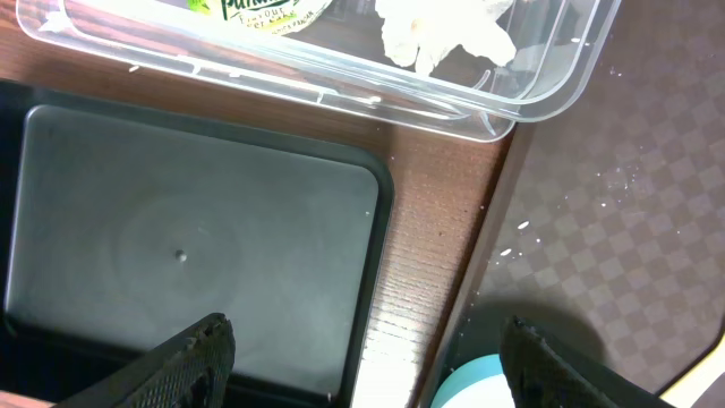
Operator: I need to point straight at the shallow black rectangular tray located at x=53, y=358. How much left/right, how much up/down?
A. 22 centimetres left and 14 centimetres down
B. 22 centimetres right and 14 centimetres down
C. 22 centimetres left and 14 centimetres up
D. 22 centimetres right and 14 centimetres up
Robot: A
Operator: Approach-axis distance from fingertips to the shallow black rectangular tray, please.
A. 23 centimetres
B. 11 centimetres
Robot: B
